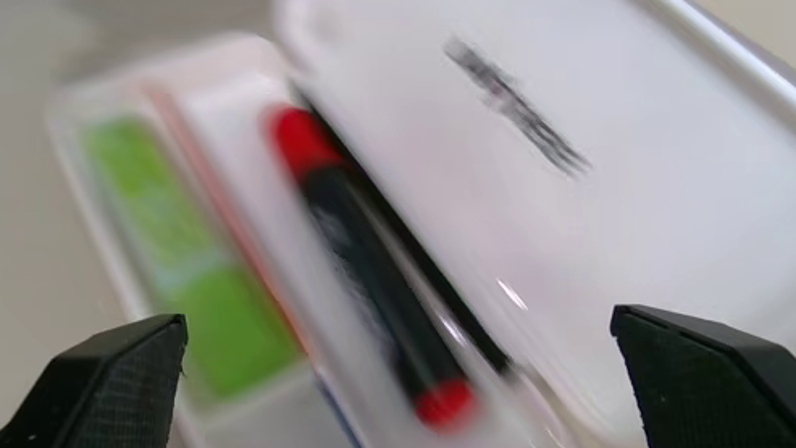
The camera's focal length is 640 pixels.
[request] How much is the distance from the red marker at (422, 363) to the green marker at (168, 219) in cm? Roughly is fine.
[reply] 10
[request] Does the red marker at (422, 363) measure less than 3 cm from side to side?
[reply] Yes.
